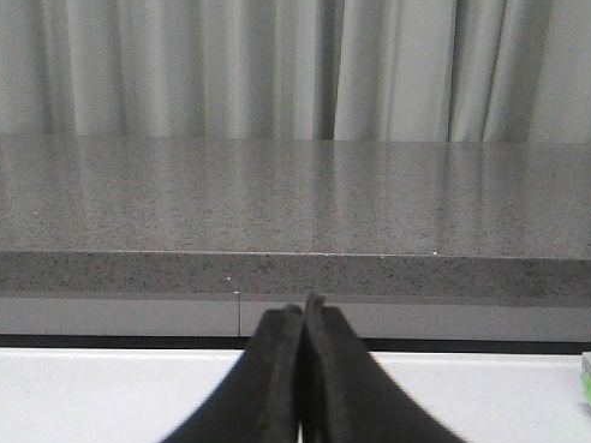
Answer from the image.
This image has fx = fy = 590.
1. I'm wondering how far the point at (x=17, y=30) is from the point at (x=252, y=87). Report lengths in inches. A rough figure will do.
Roughly 18 inches
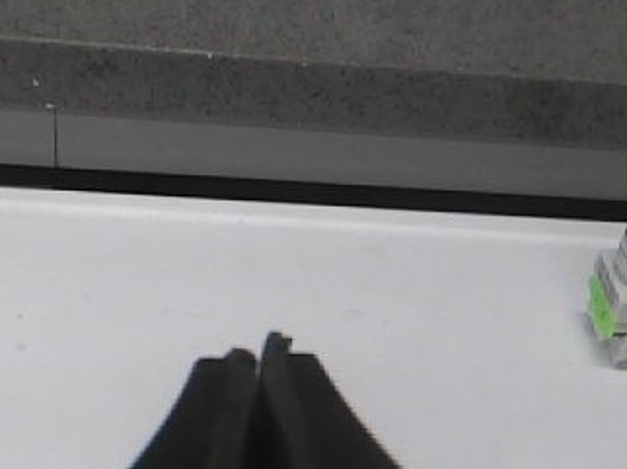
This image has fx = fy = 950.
2. I'm wondering how far the point at (x=382, y=100) is from the point at (x=4, y=139). Report lengths in inches. A rough figure will do.
Roughly 8 inches
